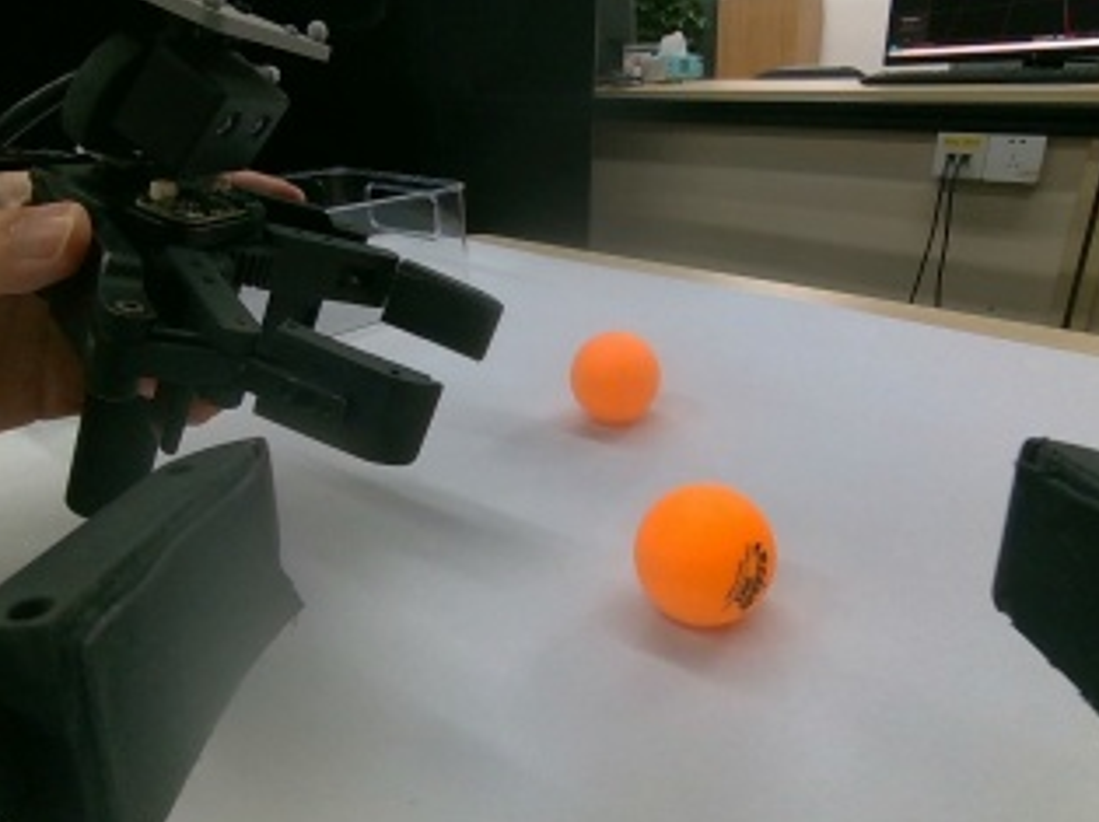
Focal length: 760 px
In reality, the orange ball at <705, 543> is 37 mm wide.
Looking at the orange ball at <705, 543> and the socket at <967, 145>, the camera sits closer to the orange ball.
